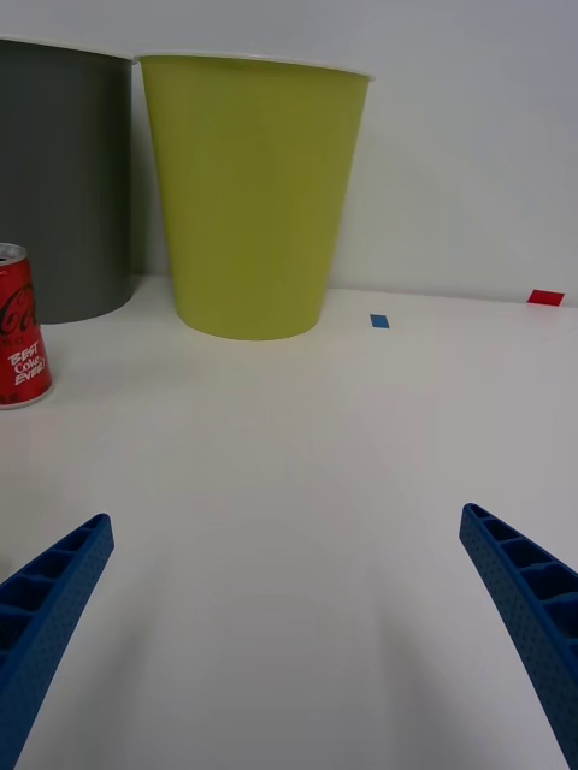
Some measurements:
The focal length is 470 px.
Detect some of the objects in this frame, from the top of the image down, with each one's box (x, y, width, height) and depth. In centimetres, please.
dark gray bin: [0, 40, 132, 284]; 37.7 cm
yellow-green bin: [140, 53, 231, 286]; 36.2 cm

